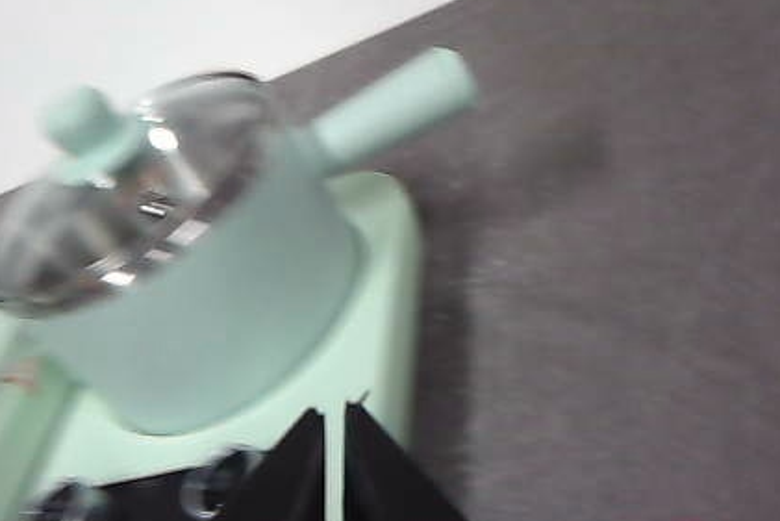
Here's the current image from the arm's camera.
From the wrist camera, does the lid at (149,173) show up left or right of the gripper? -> left
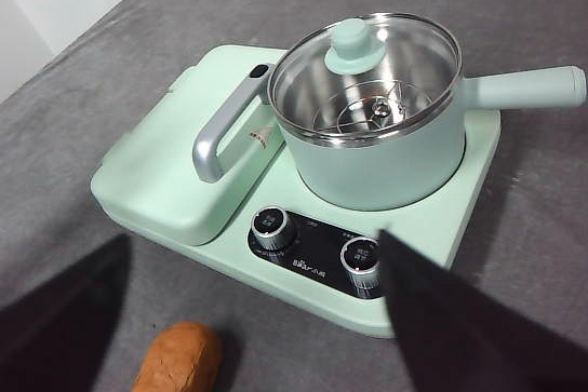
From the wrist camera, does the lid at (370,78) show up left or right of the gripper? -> right
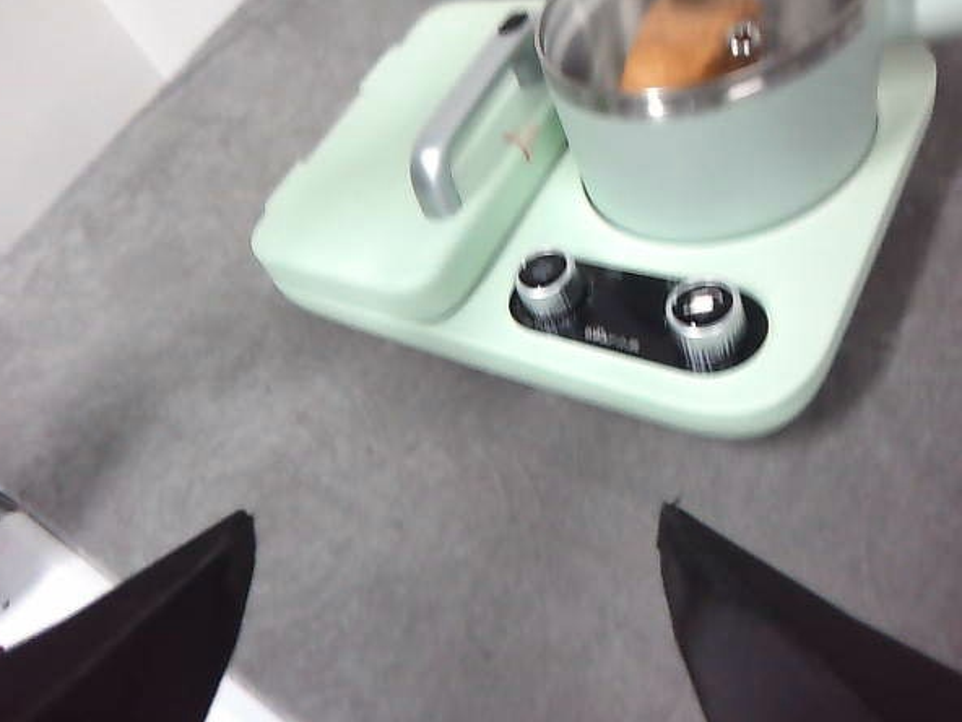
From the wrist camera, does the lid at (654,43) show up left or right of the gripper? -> right
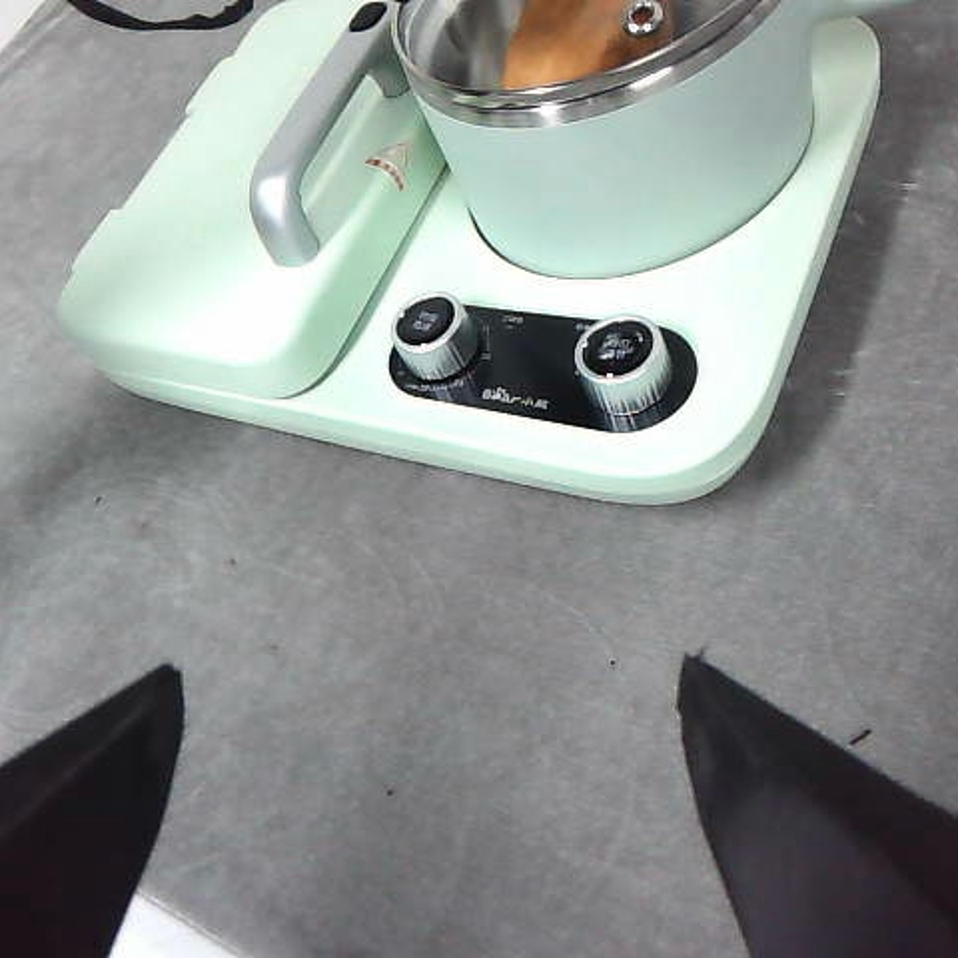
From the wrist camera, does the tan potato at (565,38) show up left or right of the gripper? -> right
